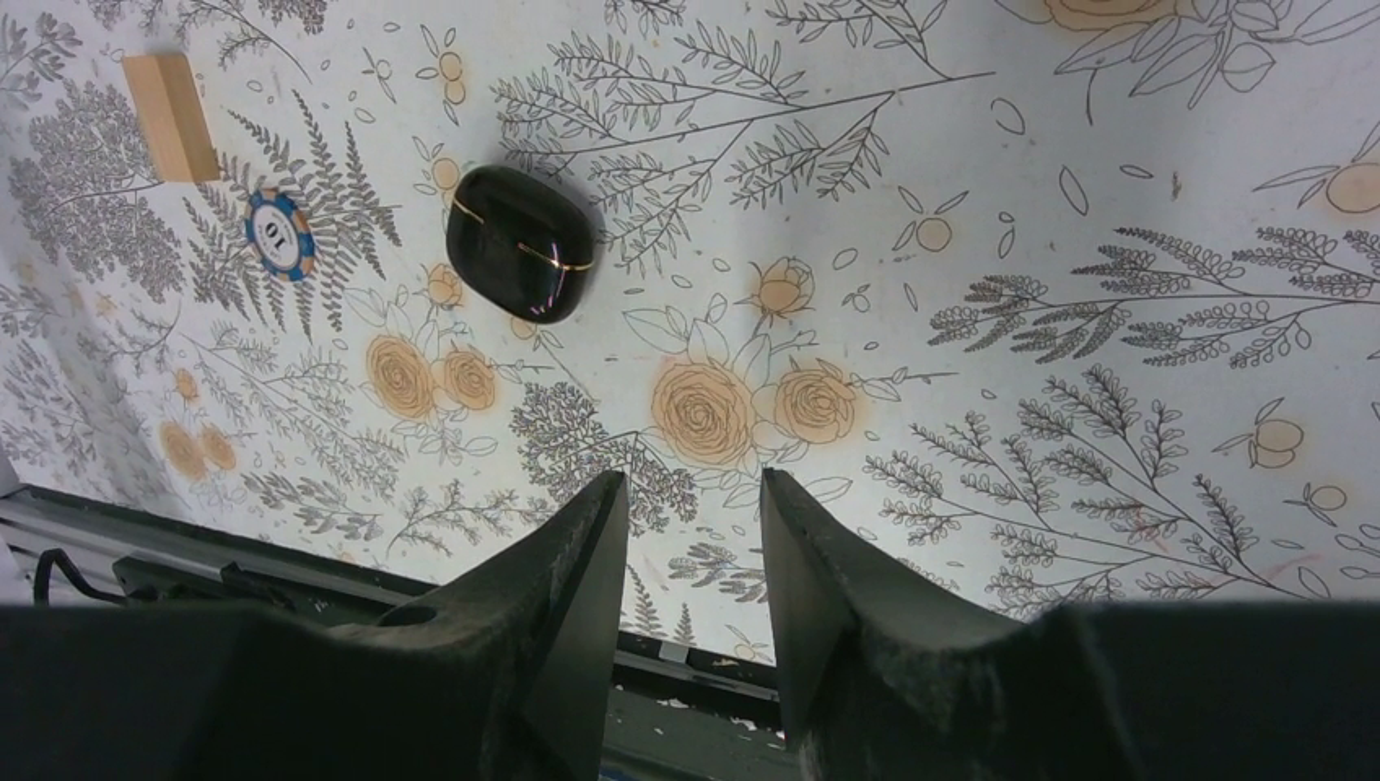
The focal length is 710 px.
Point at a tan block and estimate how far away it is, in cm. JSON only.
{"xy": [160, 80], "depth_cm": 28.6}
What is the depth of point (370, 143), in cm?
26.6
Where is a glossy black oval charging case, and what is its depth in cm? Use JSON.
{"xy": [519, 235], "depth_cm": 22.4}
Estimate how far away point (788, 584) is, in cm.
10.5
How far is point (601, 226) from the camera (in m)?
0.237
